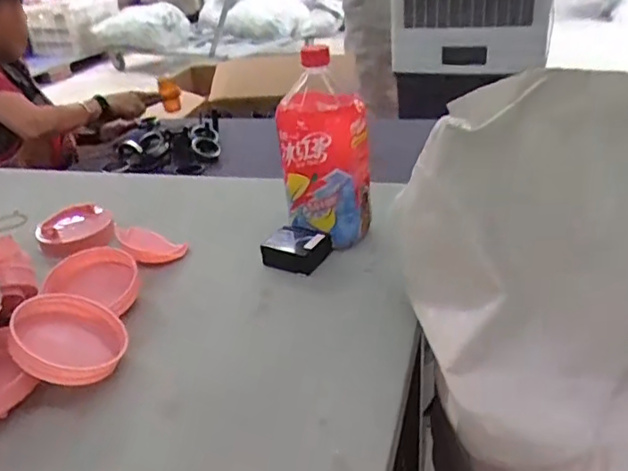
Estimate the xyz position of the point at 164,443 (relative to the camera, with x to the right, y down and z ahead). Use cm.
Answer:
(-11.8, 16.4, 45.4)

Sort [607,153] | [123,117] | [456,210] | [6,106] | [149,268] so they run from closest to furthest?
[607,153] → [456,210] → [149,268] → [6,106] → [123,117]

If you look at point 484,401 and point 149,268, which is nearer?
point 484,401

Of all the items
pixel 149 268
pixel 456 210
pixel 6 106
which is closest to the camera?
pixel 456 210

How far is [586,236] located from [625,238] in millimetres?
23

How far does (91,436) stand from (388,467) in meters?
0.245

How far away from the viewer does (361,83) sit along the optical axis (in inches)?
109.57

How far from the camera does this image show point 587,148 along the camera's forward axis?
34.7 centimetres

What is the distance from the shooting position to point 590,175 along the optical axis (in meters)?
0.360

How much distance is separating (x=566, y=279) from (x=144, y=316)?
0.403m

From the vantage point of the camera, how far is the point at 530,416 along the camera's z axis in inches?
16.41

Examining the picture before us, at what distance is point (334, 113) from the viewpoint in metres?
0.578

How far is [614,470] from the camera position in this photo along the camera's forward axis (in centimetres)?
38.5

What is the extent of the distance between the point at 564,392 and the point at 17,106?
140.6 centimetres

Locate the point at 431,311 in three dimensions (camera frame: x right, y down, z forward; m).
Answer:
(0.100, 0.065, 0.491)

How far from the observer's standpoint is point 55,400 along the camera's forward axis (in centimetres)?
50.2

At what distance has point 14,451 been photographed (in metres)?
0.455

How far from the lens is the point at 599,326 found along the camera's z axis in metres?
0.394

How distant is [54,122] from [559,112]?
1.337 m

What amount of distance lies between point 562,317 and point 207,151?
3.586 ft

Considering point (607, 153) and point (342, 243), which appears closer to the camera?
point (607, 153)

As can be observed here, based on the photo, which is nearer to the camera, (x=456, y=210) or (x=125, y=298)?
(x=456, y=210)

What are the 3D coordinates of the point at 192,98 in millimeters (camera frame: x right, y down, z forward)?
(-387, -436, 1836)
